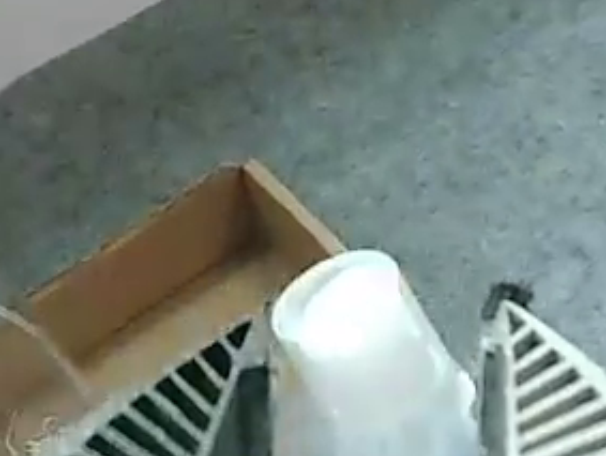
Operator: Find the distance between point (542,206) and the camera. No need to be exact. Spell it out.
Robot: Thirty-seven centimetres
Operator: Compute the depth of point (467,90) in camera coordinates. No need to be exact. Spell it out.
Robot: Forty-one centimetres
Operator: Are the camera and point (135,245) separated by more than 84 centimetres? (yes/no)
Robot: No
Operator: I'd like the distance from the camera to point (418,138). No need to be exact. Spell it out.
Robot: Forty centimetres
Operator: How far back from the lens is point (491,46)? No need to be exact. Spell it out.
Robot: Forty-three centimetres
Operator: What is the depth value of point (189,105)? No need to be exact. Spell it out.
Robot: Forty-four centimetres
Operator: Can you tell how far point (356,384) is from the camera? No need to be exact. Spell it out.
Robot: Thirteen centimetres
